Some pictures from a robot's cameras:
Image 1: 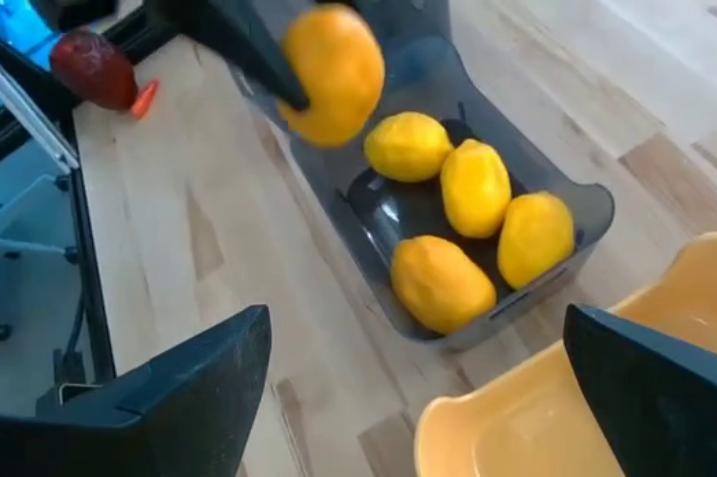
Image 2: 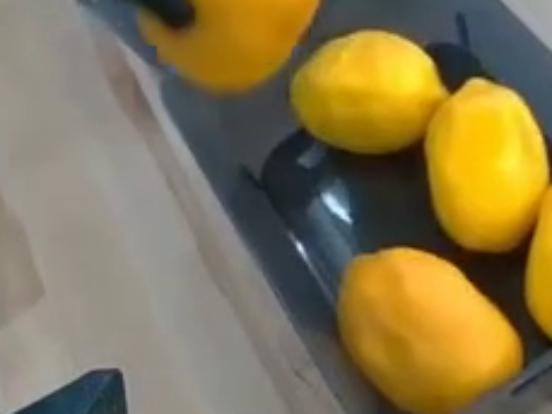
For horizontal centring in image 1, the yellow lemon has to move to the left.
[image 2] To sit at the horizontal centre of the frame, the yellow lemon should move left.
